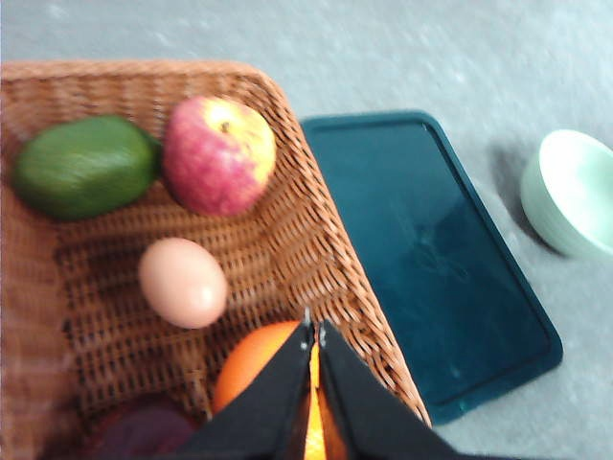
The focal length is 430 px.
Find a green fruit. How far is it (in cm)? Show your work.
Position in the image: (83, 168)
Opposite edges: (75, 122), (97, 215)
Size in the image = √((97 - 75)² + (215 - 122)²) = 96 px
Physical size ≈ 5.5 cm
Distance from the camera = focal length × physical size / size in the image = 430 × 5.5 / 96 = 24.6 cm
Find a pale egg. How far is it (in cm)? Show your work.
Position in the image: (184, 285)
Opposite edges: (148, 248), (218, 318)
Size in the image = √((218 - 148)² + (318 - 248)²) = 99 px
Physical size ≈ 5.8 cm
Distance from the camera = focal length × physical size / size in the image = 430 × 5.8 / 99 = 25.2 cm
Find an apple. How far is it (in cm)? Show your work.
Position in the image: (220, 150)
Opposite edges: (212, 213), (225, 100)
Size in the image = √((225 - 212)² + (213 - 100)²) = 114 px
Physical size ≈ 7.4 cm
Distance from the camera = focal length × physical size / size in the image = 430 × 7.4 / 114 = 27.9 cm
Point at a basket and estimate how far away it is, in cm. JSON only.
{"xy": [86, 347], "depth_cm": 24.7}
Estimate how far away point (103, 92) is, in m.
0.285
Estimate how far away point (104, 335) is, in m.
0.254
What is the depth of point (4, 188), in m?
0.238
